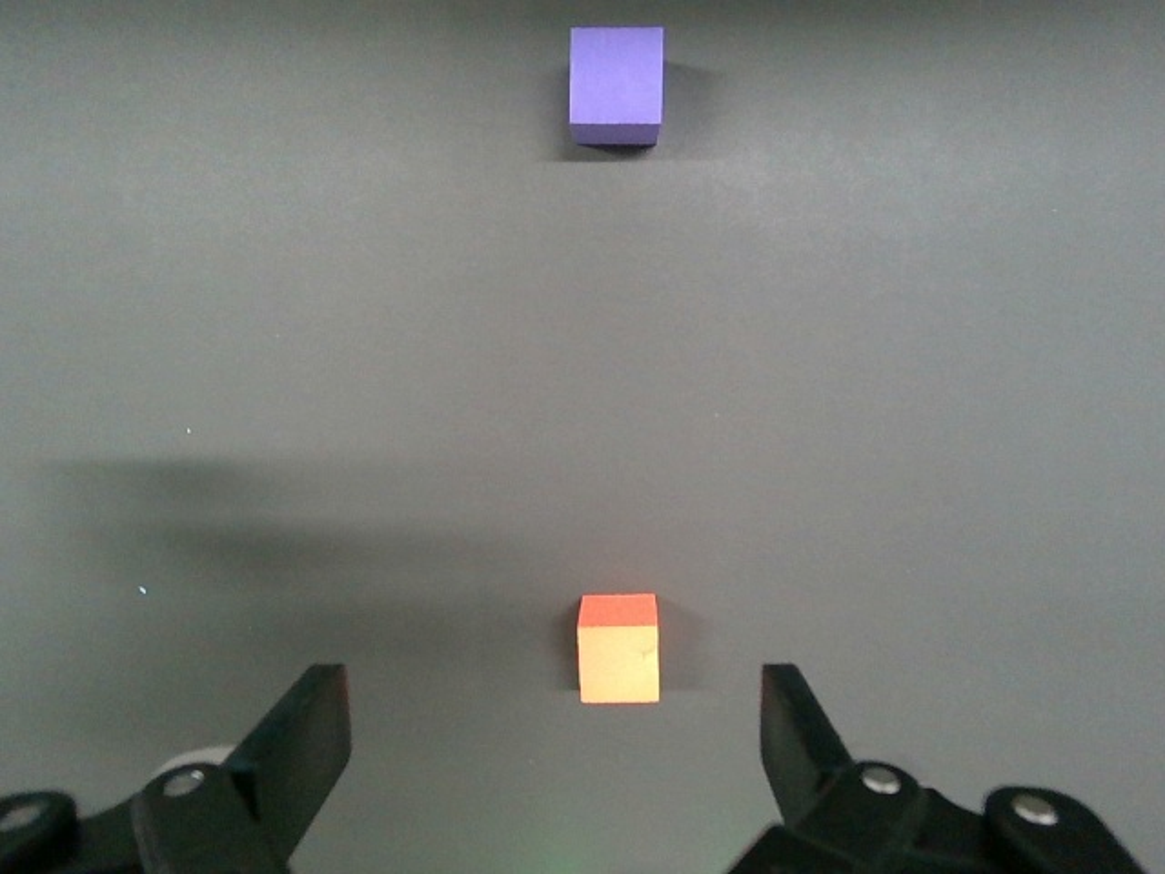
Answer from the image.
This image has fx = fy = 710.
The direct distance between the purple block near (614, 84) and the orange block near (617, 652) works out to 0.396 meters.
